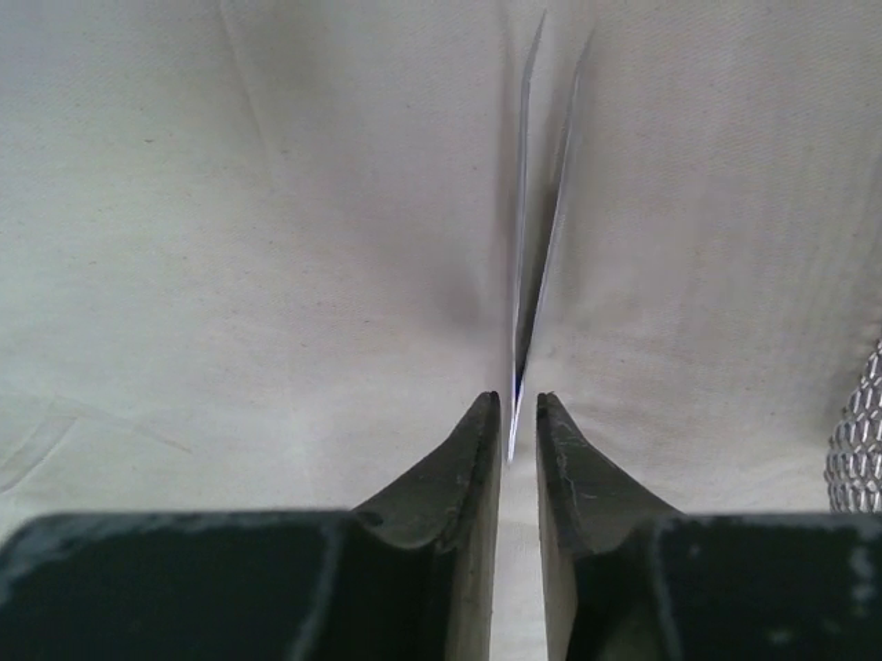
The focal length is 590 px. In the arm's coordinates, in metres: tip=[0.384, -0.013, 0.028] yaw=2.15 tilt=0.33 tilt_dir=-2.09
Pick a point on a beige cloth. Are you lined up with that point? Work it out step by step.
Beige cloth: at (226, 164)
Where the gripper would land: (524, 375)
Error right in the image ≈ -0.068 m
Error up in the image ≈ 0.054 m
Image right, in the arm's axes = (cos(yaw), sin(yaw)) = (cos(2.15), sin(2.15)) = (-0.547, 0.837)
Image up, in the arm's axes = (-sin(yaw), cos(yaw)) = (-0.837, -0.547)
Move = error right · image right + error up · image up = -0.068 · (-0.547, 0.837) + 0.054 · (-0.837, -0.547) = (-0.008, -0.086) m
Target = tip + move = (0.384, -0.013) + (-0.008, -0.086) = (0.376, -0.099) m
Length of the move = √((-0.008)² + (-0.086)²) = 0.086 m
Lined up (within 0.02 m)? 0.086 ≥ 0.02, so no
